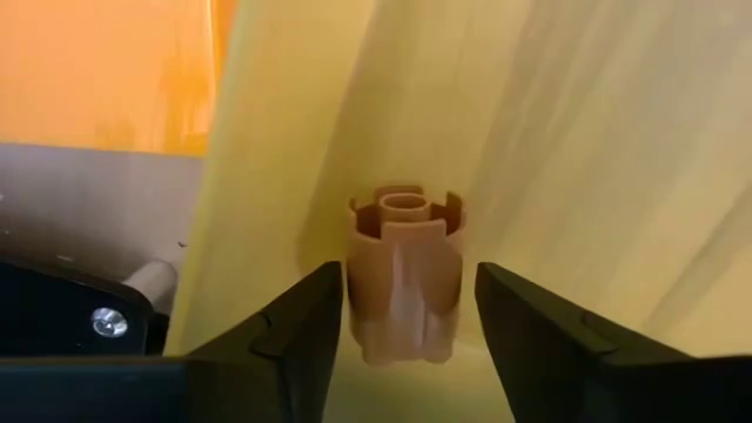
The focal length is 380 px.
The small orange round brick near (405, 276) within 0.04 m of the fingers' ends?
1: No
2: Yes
2: Yes
